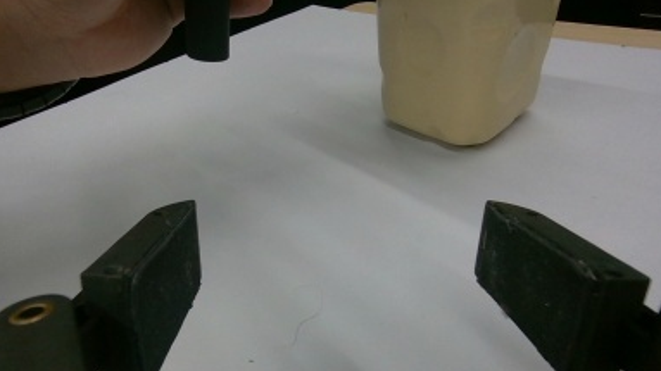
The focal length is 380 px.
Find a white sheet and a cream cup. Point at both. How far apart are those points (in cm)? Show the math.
White sheet: pixel (302, 190), depth ≈ 23.3 cm
Cream cup: pixel (461, 61), depth ≈ 19.5 cm
Difference across the image ≈ 10.6 cm
Depth difference = 23.3 - 19.5 = 3.8 cm
Total distance = sqrt(difference across the image^2 + depth difference^2) = sqrt(10.6^2 + 3.8^2) = 11.3 cm
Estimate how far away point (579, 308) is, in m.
0.065
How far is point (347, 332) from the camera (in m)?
0.156
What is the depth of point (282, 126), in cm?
30.0
